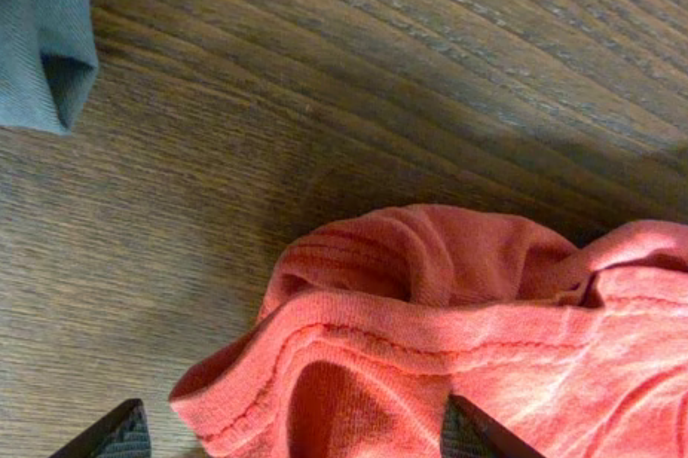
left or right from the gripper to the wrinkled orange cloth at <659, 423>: right
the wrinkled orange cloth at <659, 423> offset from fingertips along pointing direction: 4.5 cm
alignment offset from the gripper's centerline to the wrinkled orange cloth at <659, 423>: 11.9 cm right / 4.6 cm down
